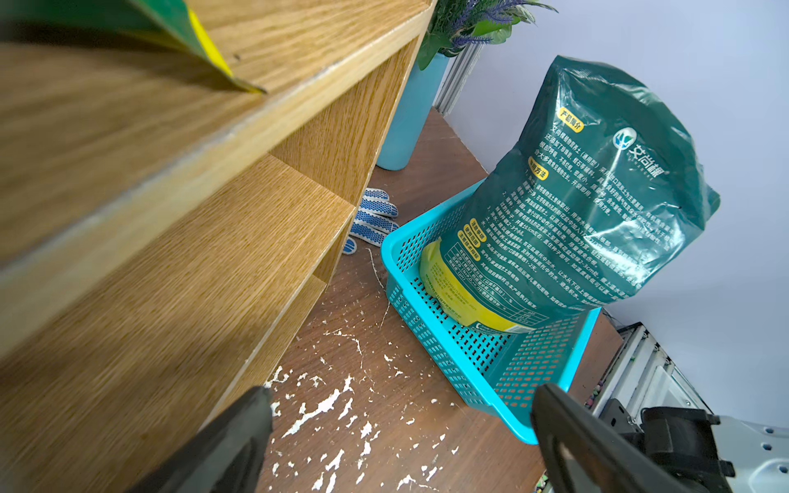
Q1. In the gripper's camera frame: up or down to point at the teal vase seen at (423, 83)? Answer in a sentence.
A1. Pointing the TCP at the teal vase seen at (423, 83) means moving it in the image up.

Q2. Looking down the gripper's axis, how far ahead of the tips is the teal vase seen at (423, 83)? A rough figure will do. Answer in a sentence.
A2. To be level with the teal vase seen at (423, 83), the gripper must still advance 0.43 m.

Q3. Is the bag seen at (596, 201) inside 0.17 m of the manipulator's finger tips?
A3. no

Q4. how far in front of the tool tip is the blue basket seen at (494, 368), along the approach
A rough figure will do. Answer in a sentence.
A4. The fingertips would come level with the blue basket seen at (494, 368) after a forward move of 0.23 m.

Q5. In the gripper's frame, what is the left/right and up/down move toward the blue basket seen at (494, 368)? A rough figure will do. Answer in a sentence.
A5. Aligning the claw with the blue basket seen at (494, 368) in the tool frame takes 0.15 m to the right and 0.26 m down.

